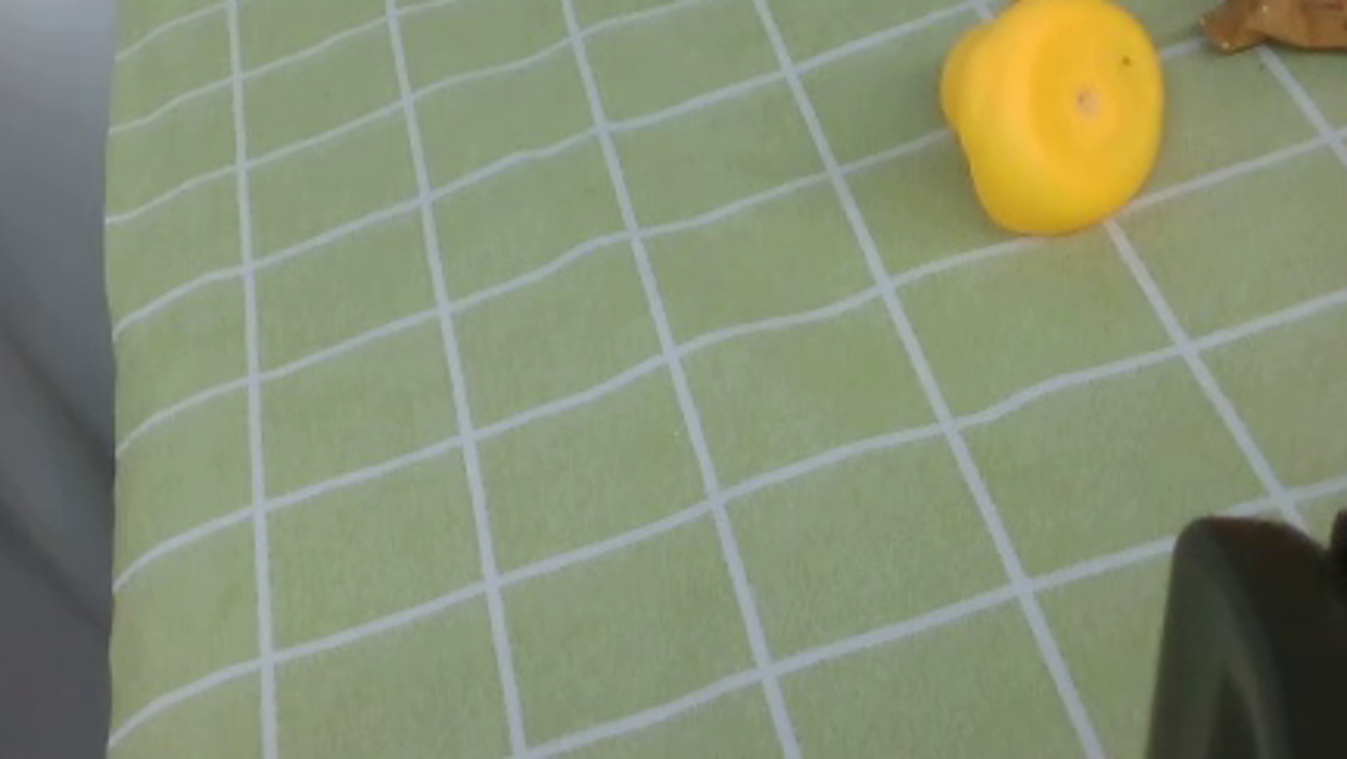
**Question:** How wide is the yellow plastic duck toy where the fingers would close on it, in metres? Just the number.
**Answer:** 0.042

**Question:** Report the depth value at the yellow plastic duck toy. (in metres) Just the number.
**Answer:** 0.367

